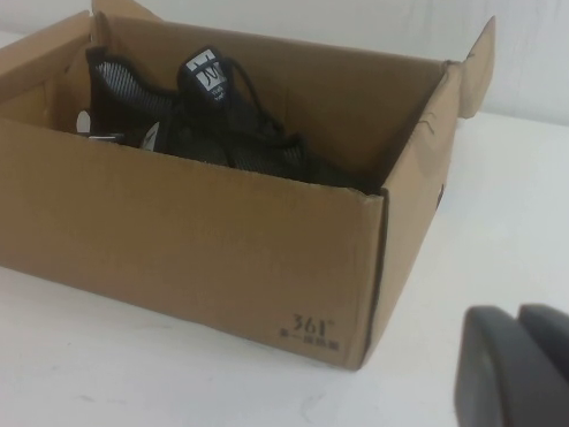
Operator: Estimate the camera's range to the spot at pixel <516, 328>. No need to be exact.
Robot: 10 cm.
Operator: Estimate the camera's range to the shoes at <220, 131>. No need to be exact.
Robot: 52 cm.
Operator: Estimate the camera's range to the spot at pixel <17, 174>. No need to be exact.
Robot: 43 cm.
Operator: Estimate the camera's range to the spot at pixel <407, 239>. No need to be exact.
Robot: 45 cm.
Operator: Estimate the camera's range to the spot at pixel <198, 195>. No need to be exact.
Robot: 39 cm.
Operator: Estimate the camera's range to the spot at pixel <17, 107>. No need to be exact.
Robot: 53 cm.
